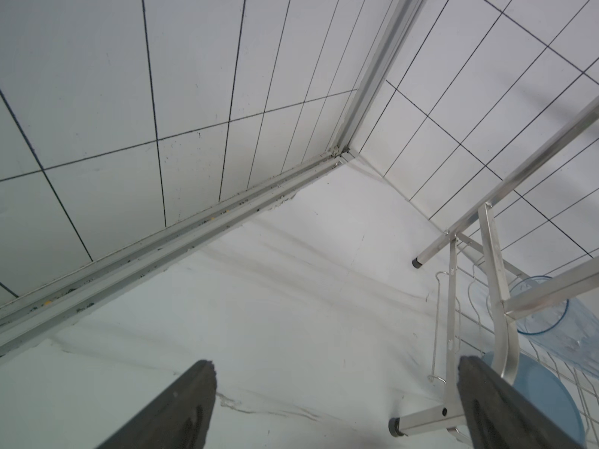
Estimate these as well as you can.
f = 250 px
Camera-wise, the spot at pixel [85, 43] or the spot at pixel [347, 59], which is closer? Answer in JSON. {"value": "spot at pixel [85, 43]"}
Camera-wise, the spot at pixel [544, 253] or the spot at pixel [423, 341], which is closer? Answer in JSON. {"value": "spot at pixel [423, 341]"}
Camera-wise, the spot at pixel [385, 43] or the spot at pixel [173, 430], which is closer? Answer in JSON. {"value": "spot at pixel [173, 430]"}
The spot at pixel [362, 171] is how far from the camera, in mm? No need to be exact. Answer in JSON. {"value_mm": 512}
